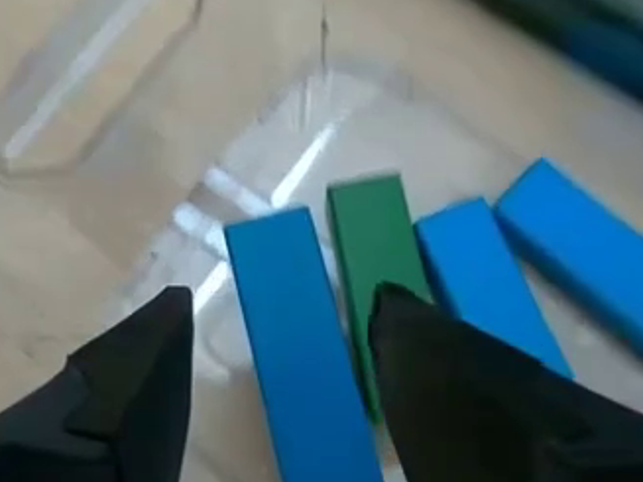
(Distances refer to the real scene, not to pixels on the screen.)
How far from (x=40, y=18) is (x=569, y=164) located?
206 millimetres

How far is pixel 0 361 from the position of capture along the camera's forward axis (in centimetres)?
21.3

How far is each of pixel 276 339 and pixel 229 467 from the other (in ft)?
0.153

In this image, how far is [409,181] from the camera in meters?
0.228

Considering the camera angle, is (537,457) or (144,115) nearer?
(537,457)

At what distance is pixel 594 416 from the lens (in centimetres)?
6.9

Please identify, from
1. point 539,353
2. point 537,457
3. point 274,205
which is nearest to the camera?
point 537,457

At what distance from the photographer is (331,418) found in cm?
19.5

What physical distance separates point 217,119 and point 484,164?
0.096m

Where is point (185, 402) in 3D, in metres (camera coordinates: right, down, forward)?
(-0.020, 0.024, 0.094)

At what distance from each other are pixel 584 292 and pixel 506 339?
29mm

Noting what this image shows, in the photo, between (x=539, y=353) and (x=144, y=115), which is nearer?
(x=539, y=353)

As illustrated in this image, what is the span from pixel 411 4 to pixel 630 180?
9.8 cm

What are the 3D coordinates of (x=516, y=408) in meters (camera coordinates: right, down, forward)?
(0.020, 0.017, 0.070)

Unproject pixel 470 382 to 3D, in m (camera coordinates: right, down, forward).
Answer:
(0.017, 0.016, 0.077)

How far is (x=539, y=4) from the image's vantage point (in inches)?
8.96

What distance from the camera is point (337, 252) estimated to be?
0.212 meters

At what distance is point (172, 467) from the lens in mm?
86

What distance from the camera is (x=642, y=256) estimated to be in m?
0.208

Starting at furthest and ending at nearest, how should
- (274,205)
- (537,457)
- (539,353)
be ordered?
1. (274,205)
2. (539,353)
3. (537,457)

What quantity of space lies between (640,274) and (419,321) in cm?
13.9

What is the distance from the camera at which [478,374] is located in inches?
3.04

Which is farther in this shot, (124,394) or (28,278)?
(28,278)
